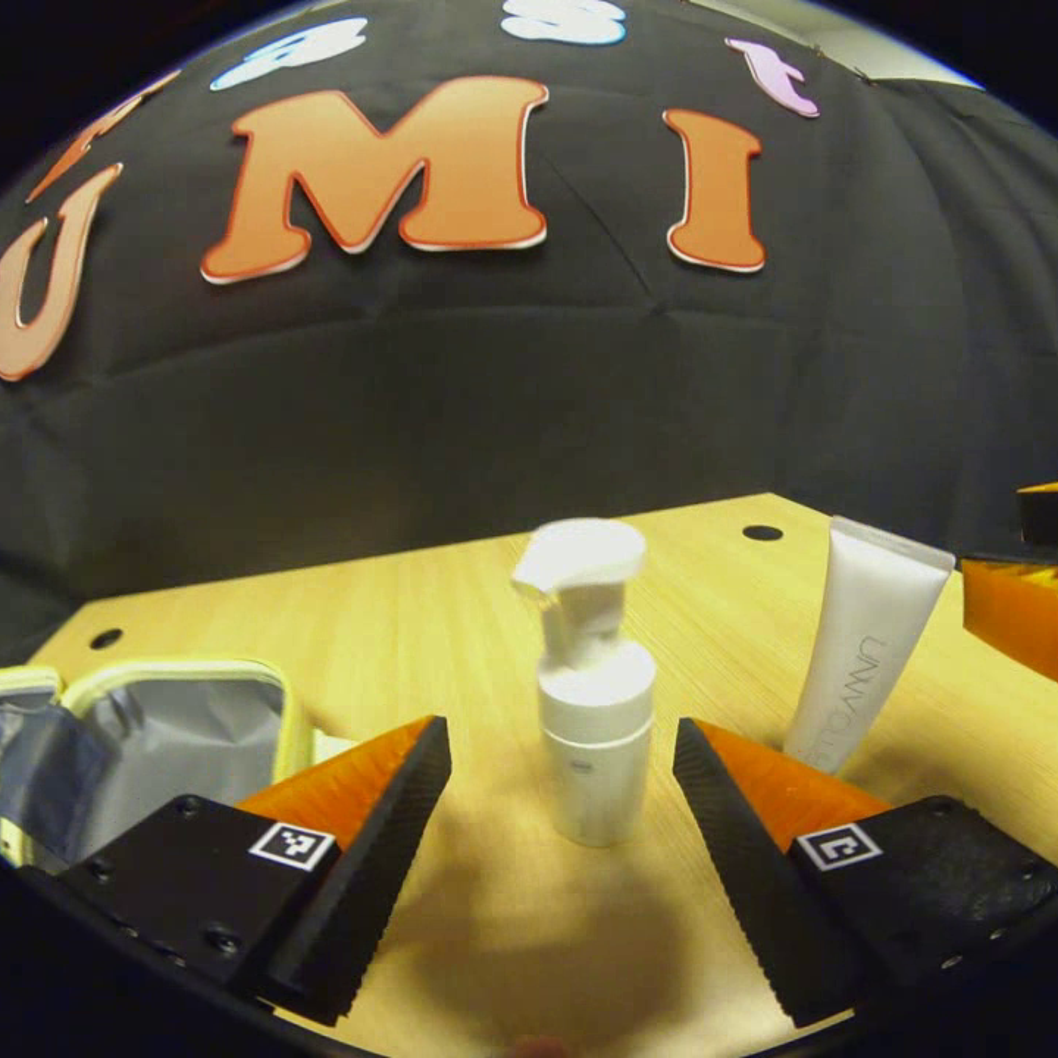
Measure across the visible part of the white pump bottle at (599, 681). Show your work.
Physical size ≈ 3.9 cm
Opposite edges: (537, 687), (654, 676)
Apparent size = √((654 − 537)² + (687 − 676)²) = 118 px
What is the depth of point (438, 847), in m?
0.200
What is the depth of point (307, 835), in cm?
6.5
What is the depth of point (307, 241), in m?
0.344
